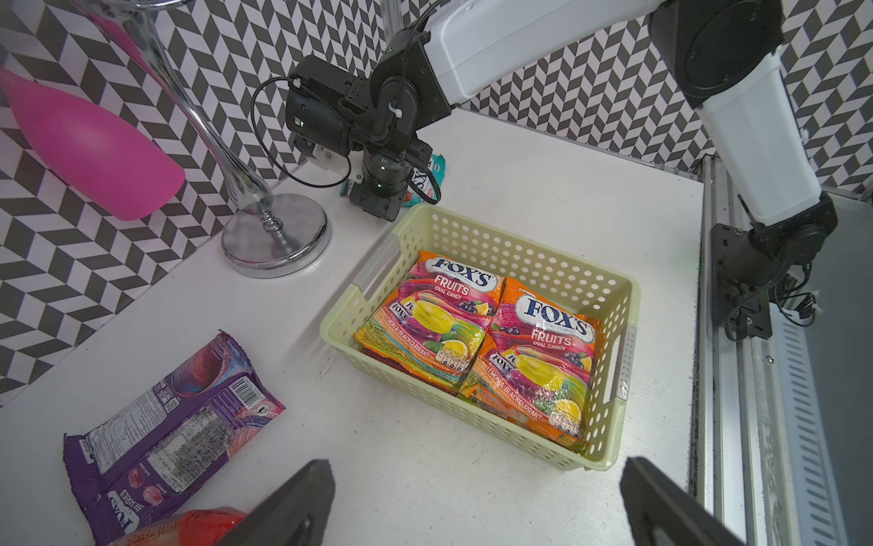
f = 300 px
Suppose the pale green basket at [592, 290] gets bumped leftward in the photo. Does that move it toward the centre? yes
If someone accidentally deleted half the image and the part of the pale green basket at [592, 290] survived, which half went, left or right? left
